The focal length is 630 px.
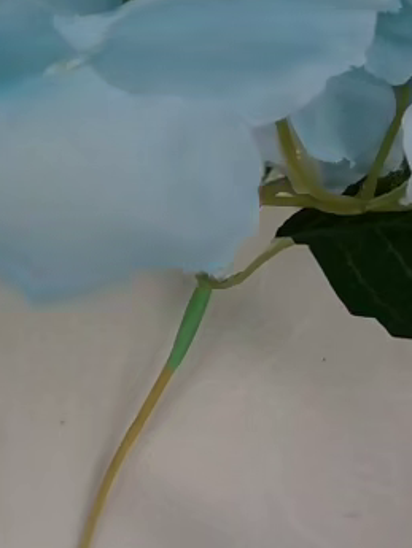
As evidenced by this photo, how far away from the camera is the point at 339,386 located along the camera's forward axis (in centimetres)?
17.5

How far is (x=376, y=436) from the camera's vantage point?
0.589 ft

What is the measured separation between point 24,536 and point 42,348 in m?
0.074

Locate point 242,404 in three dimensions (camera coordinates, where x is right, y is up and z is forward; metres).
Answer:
(0.010, -0.037, 0.182)

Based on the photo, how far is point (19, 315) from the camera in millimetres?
181

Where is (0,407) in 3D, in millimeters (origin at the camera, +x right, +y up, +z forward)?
(-63, -41, 196)

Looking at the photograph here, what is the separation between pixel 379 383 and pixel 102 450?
8.5 centimetres

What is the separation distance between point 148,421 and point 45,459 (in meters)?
0.039

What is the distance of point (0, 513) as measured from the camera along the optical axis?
21.4cm

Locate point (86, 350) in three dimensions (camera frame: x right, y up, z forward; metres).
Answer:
(-0.034, -0.022, 0.182)

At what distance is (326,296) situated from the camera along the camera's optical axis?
164mm

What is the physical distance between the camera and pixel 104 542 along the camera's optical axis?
0.696 feet

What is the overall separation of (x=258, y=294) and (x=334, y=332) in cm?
2.3

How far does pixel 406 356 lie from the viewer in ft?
0.552

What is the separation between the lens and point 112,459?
0.648ft

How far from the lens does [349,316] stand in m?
0.166

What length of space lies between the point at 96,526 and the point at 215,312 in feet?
0.295
